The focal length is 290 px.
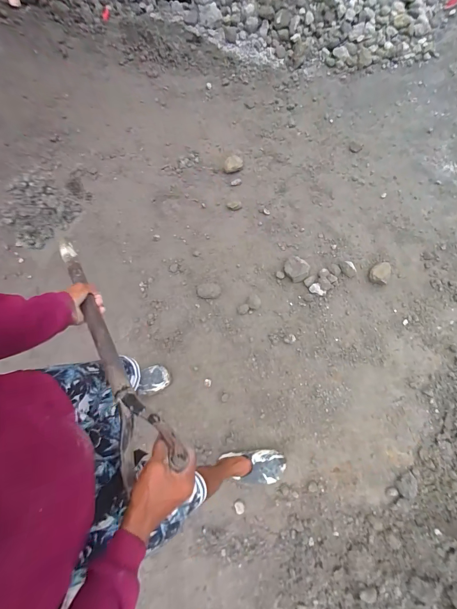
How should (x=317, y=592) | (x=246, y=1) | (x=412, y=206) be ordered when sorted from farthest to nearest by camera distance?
(x=246, y=1), (x=412, y=206), (x=317, y=592)

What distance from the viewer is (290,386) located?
1265mm

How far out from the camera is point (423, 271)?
4.603 feet

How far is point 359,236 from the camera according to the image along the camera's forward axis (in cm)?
147.3

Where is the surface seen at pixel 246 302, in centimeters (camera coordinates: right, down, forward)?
(8.7, -2.2, 135.7)

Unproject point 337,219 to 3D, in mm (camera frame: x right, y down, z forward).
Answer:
(588, -465, 1490)

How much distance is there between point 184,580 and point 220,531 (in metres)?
0.22

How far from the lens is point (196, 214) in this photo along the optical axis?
5.006 ft

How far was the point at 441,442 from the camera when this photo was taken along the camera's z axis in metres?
1.16

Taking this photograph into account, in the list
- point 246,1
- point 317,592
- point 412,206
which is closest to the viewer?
point 317,592

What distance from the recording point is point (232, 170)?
163.5 cm

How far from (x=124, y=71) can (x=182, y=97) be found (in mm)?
499

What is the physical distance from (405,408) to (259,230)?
1.05m

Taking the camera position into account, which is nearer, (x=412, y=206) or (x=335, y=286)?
(x=335, y=286)

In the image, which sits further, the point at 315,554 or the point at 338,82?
the point at 338,82

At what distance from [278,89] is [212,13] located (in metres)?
0.70

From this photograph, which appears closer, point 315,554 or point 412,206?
point 315,554

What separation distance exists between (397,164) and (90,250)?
1.78 meters

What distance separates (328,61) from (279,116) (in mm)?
654

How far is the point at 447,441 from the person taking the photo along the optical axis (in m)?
1.15

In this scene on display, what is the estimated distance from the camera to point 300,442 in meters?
1.21

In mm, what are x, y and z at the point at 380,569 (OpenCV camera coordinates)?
(541, 925, 1056)

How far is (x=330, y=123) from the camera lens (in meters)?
1.74
